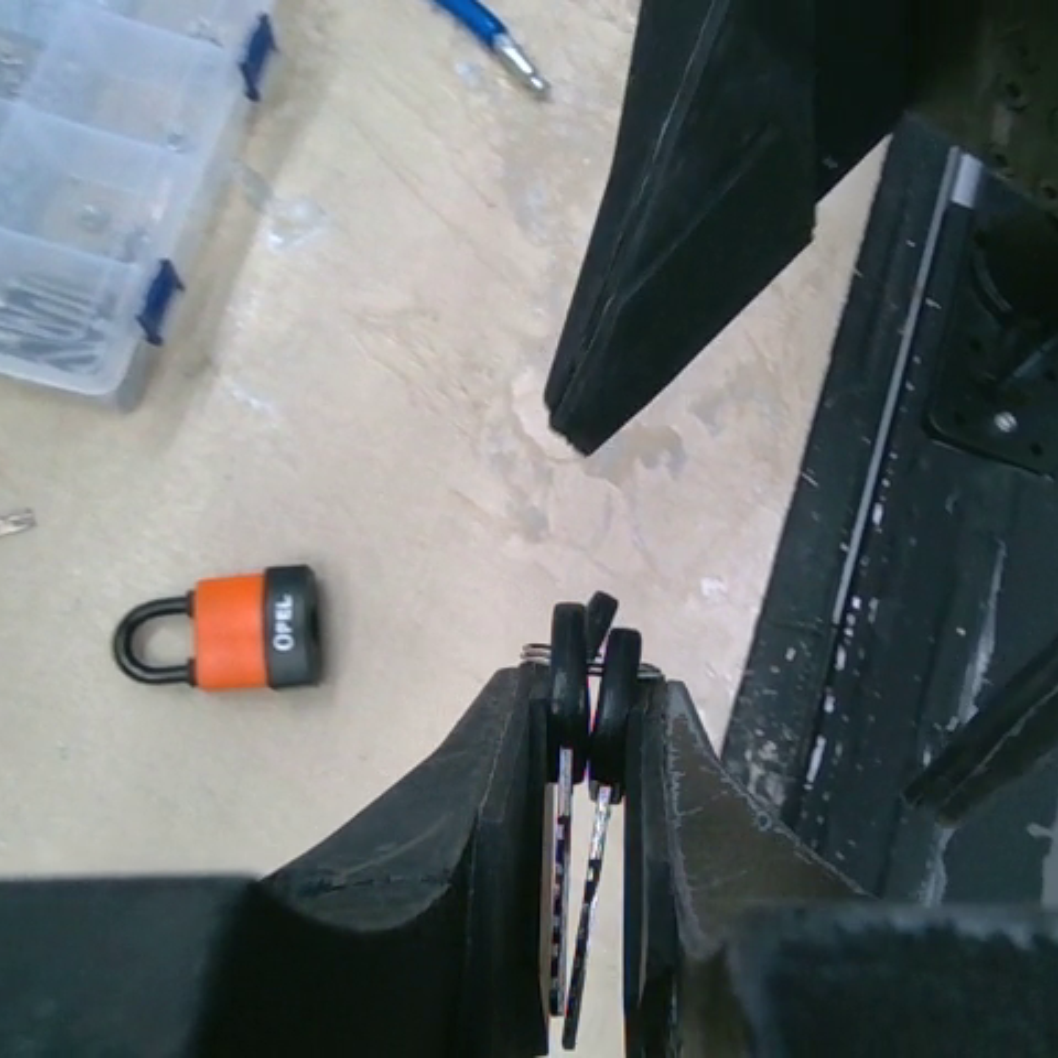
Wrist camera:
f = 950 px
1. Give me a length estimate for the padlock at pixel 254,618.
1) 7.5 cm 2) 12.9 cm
1
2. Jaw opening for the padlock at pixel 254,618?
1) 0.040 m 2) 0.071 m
1
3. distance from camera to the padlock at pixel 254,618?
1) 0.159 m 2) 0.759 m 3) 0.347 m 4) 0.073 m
3
